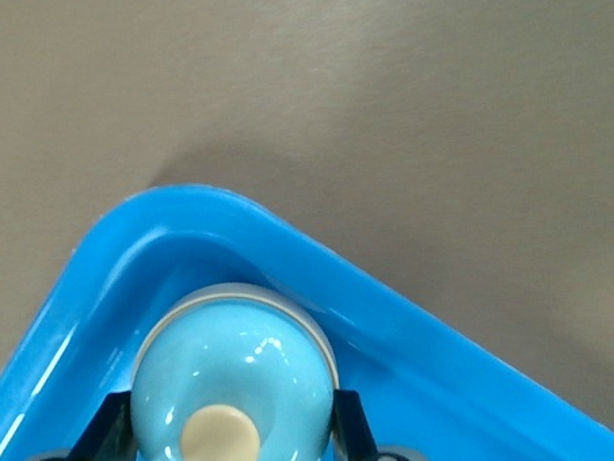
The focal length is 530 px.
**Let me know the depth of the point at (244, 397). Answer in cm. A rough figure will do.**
around 13 cm

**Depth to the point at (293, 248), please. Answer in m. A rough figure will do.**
around 0.14 m

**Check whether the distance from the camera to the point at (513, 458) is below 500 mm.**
yes

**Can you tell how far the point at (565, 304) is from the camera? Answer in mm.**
around 182 mm

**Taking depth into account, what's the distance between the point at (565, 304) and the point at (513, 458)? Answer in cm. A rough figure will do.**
around 6 cm

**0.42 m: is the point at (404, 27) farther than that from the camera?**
no

